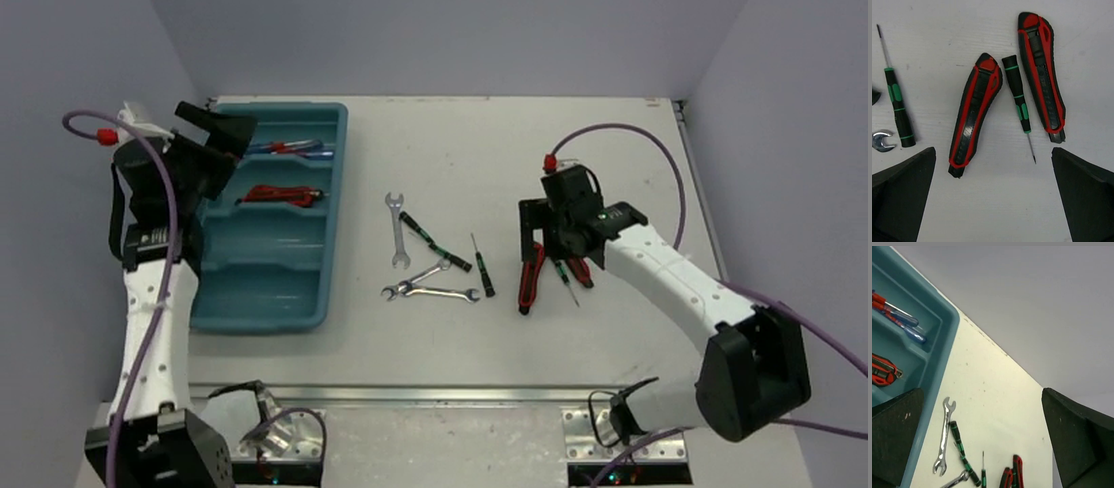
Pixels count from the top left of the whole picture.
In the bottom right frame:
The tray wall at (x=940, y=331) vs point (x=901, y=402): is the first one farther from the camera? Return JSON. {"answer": true}
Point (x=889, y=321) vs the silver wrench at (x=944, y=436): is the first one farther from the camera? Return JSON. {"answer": false}
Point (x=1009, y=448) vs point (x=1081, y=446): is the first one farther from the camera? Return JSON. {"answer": true}
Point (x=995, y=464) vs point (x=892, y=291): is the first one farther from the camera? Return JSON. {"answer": true}
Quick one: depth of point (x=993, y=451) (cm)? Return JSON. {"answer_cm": 60.2}
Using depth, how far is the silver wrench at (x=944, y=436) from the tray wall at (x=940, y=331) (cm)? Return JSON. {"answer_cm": 25.4}
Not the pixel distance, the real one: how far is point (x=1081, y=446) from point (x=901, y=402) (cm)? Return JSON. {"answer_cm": 9.6}
